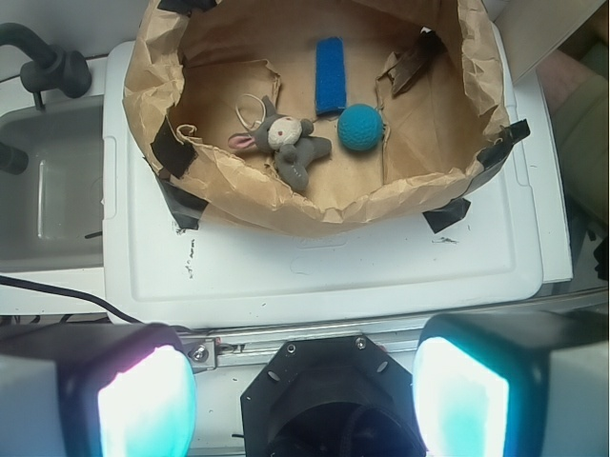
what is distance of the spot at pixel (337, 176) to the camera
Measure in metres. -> I'd estimate 0.297 metres.
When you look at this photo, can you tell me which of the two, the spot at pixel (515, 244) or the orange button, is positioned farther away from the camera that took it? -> I can't find the orange button in this picture.
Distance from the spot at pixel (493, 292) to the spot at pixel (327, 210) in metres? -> Close to 0.217 metres.
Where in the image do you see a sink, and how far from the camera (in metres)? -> (52, 181), 0.373 metres
